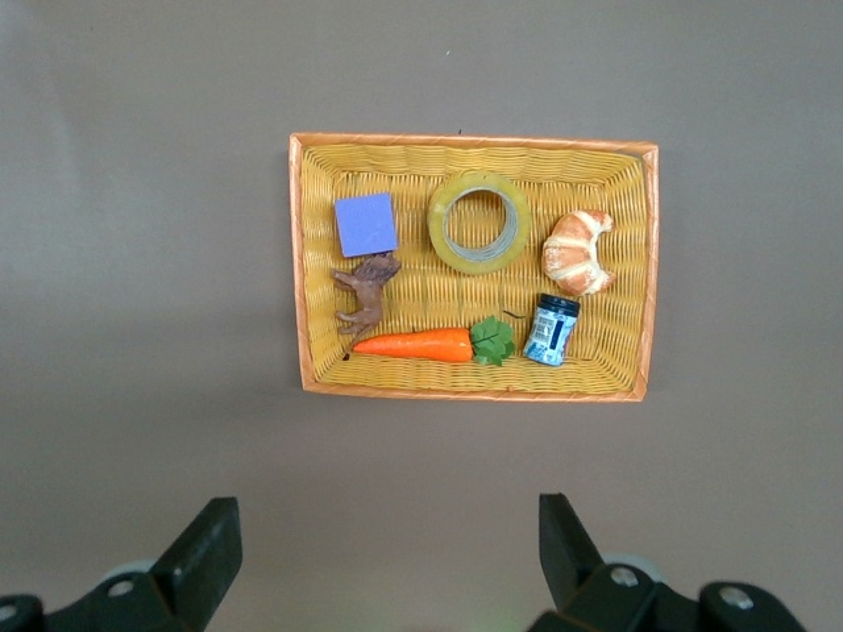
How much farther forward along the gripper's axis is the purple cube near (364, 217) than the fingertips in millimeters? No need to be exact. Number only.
395
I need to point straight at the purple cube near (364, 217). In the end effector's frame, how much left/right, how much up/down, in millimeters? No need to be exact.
left: 50, then up: 121
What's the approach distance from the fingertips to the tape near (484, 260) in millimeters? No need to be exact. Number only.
433
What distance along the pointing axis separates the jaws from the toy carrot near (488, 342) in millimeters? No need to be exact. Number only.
435
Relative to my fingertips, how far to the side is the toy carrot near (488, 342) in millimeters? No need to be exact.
right: 89
